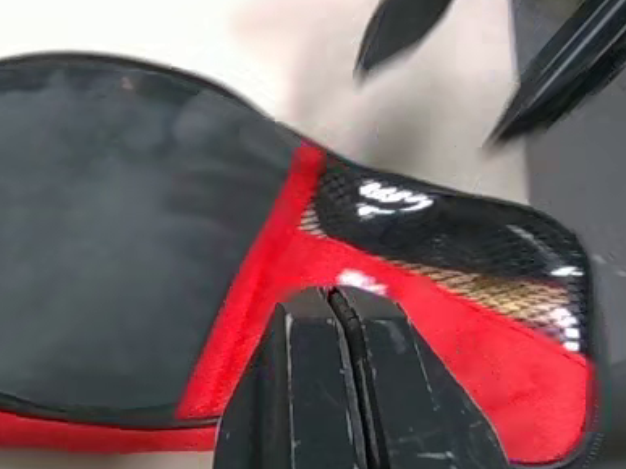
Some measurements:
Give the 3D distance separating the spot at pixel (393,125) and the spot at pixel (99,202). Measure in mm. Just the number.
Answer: 157
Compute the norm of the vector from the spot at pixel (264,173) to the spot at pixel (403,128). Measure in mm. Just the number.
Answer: 103
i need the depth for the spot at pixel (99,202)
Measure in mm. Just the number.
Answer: 230
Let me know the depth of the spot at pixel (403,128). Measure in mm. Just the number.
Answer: 323
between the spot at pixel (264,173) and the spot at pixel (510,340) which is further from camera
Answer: spot at pixel (264,173)
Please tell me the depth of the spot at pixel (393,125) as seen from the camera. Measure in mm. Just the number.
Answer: 324
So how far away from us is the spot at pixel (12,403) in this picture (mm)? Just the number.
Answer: 175
